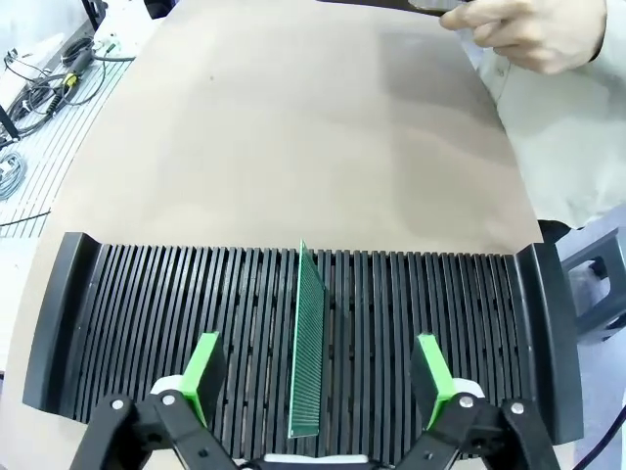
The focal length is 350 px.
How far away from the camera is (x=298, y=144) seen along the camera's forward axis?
399 millimetres

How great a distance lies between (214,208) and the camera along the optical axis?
360mm

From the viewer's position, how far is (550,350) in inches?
9.23

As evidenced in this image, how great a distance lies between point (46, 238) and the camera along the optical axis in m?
0.351

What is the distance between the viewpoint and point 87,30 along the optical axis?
2.435 m

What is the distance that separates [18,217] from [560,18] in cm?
88.7

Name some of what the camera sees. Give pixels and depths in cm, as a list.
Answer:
- long black slotted rack (137,314): 28.2 cm

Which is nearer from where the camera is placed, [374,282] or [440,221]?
[374,282]

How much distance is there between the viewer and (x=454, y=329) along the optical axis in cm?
27.0

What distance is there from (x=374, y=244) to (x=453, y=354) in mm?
127

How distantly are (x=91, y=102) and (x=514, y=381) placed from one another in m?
0.974

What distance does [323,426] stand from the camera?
0.785 ft

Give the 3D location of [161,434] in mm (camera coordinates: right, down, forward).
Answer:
(-43, 55, 83)

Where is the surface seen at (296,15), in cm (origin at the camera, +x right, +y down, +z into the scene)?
(-3.1, -43.3, 57.2)

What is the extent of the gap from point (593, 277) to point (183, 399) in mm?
1671

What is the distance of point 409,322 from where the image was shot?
0.911ft

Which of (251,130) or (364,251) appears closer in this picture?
(364,251)

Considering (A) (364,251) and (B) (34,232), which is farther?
(B) (34,232)
